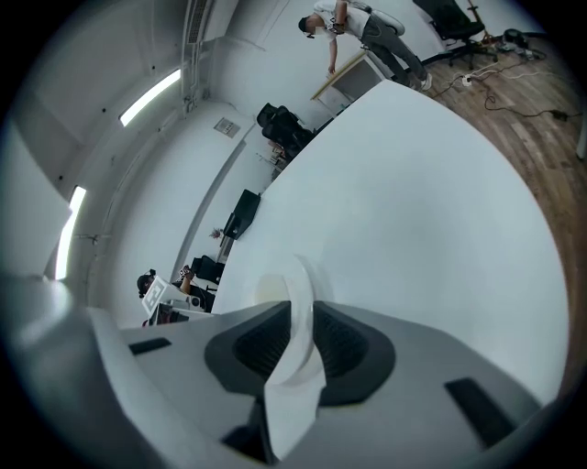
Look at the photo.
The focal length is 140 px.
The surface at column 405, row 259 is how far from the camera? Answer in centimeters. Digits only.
7.5
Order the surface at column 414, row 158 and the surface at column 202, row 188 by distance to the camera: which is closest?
surface at column 414, row 158
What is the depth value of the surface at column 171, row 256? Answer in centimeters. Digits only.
216.9
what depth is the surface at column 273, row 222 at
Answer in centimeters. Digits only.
32.0
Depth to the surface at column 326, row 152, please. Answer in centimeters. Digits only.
24.0
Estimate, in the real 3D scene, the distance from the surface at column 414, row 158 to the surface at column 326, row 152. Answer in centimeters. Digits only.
18.1
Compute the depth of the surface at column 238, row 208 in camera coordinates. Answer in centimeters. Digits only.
50.5
